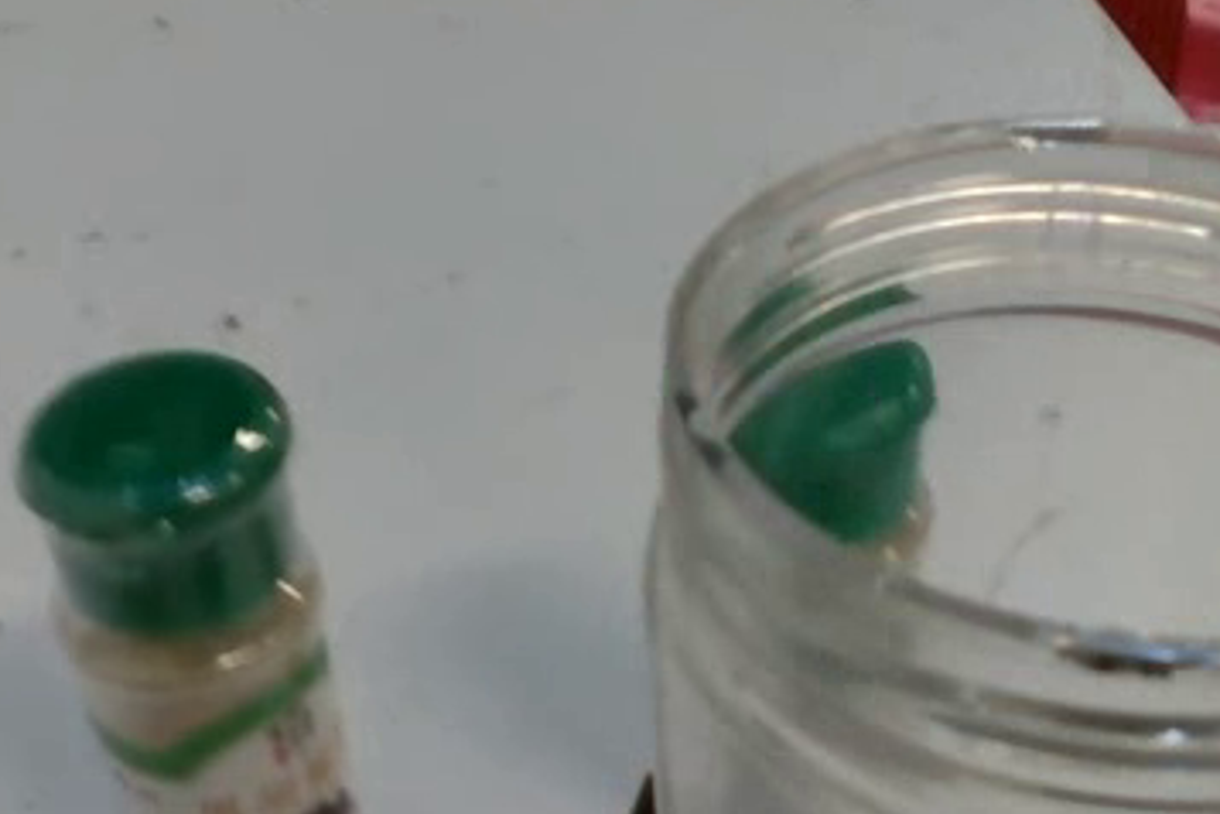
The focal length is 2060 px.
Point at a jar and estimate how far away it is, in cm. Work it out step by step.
Pixel: (158, 456)
Edge pixels: (85, 693), (322, 641)
Size in pixels = sqrt((322 - 85)^2 + (693 - 641)^2) = 243 px
Physical size: about 3.3 cm
Depth = focal length * physical size / size in pixels = 2060 * 3.3 / 243 = 28.0 cm
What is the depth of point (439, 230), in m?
0.49
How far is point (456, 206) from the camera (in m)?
0.50
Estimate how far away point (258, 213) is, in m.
0.50
